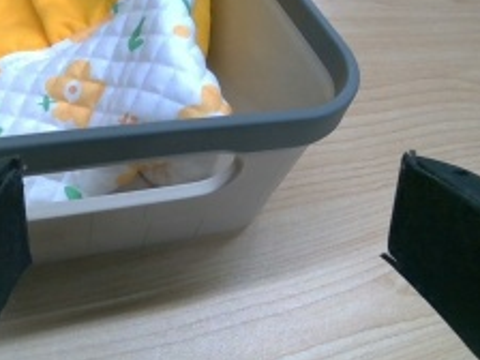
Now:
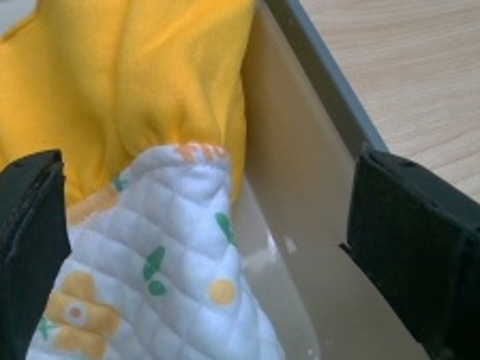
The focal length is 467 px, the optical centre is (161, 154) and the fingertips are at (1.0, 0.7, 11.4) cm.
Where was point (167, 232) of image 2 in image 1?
[148, 8]
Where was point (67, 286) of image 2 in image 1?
[69, 70]
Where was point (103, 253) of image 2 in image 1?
[100, 47]
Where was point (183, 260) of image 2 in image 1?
[158, 16]
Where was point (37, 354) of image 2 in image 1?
[38, 126]
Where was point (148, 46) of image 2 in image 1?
out of view
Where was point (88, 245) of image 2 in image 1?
[89, 46]
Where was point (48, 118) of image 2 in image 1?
out of view
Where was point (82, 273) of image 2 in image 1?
[82, 61]
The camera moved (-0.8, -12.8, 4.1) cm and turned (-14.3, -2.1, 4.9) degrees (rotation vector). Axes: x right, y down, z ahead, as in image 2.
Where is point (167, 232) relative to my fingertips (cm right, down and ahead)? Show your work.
Match in image 1: (148, 8)
Lens distortion: small
With the camera's turn undone = (148, 8) rotated by (14.3, 2.1, -4.9) degrees = (145, -132)
Shift in y = -132 - 232 = -364 px
Pixels from centre = -132 - 154 = -286 px
Depth = (focal length * move down - pixels from centre * move ahead) / shift = (467 * (-12.8) - (-286) * 4.1) / (-364) = (-5977.6 - (-1172.6)) / (-364) = -4805 / (-364) = 13.2 cm
Right of the camera = (x - centre x) * depth / focal length = (167 - 161) * 13.2 / 467 = 0.2 cm
Down from the camera = (y - centre y) * depth / focal length = (232 - 154) * 13.2 / 467 = 2.2 cm
From the fingertips = (right, down, depth) - fingertips = (0.2, 2.2, 13.2) - (1.0, 0.7, 11.4) = (-0.8, 1.5, 1.8) cm
Between the fingers? no
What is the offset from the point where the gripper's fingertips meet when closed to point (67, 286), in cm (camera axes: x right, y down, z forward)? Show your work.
Match in image 1: (69, 70)
Lens distortion: small
With the camera's turn undone = (69, 70) rotated by (14.3, 2.1, -4.9) degrees = (68, -49)
Shift in y = -49 - 286 = -335 px
Pixels from centre = -49 - 154 = -203 px
Depth = (focal length * move down - pixels from centre * move ahead) / shift = (467 * (-12.8) - (-203) * 4.1) / (-335) = (-5977.6 - (-832.3)) / (-335) = -5145.3 / (-335) = 15.4 cm
Right of the camera = (x - centre x) * depth / focal length = (67 - 161) * 15.4 / 467 = -3.1 cm
Down from the camera = (y - centre y) * depth / focal length = (286 - 154) * 15.4 / 467 = 4.4 cm
From the fingertips = (right, down, depth) - fingertips = (-3.1, 4.4, 15.4) - (1.0, 0.7, 11.4) = (-4.1, 3.7, 4.0) cm
Between the fingers? no
